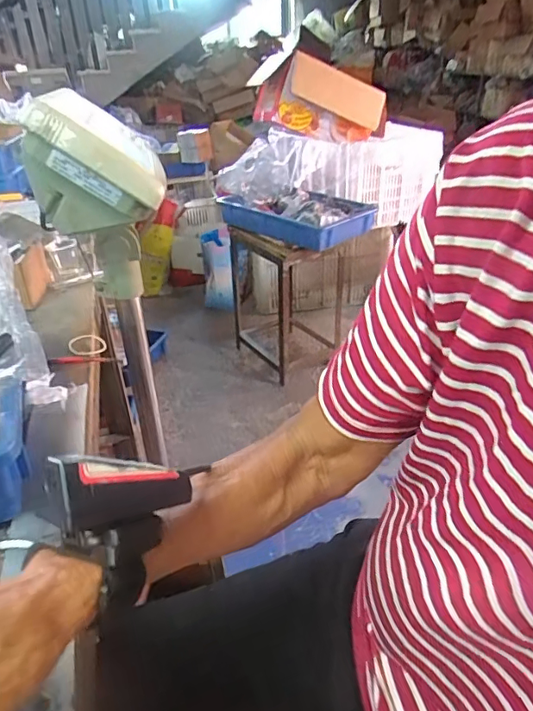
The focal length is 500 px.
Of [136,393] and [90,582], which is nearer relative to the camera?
[90,582]

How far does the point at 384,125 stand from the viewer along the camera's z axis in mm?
1831

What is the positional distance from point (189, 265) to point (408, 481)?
208.8 cm

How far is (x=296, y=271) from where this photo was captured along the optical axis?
1.901 m

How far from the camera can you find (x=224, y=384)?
1.667 meters

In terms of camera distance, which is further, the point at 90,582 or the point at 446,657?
the point at 446,657

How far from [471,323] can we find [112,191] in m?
0.439

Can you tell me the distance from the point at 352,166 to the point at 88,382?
136.4cm

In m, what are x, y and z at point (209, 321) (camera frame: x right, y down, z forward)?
(-0.235, -0.140, 2.052)

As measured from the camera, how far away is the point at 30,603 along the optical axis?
21.0 cm

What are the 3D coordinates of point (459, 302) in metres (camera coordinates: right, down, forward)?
(0.093, -0.026, 0.241)

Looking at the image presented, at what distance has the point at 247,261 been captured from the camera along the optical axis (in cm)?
210.8

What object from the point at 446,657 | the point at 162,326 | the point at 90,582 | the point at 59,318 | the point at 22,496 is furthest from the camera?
the point at 162,326

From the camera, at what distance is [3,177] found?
1.256 metres

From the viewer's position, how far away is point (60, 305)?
73.7 centimetres

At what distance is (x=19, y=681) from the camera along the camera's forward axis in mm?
192

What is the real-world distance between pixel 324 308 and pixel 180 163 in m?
1.250

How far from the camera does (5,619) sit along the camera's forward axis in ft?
0.656

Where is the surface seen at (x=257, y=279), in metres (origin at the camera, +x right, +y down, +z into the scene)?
(-0.038, -0.320, 2.095)

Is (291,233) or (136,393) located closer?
(136,393)

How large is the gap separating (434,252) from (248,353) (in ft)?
5.195

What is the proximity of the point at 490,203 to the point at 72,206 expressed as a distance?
18.54 inches

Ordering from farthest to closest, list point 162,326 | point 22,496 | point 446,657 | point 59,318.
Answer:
point 162,326
point 59,318
point 22,496
point 446,657
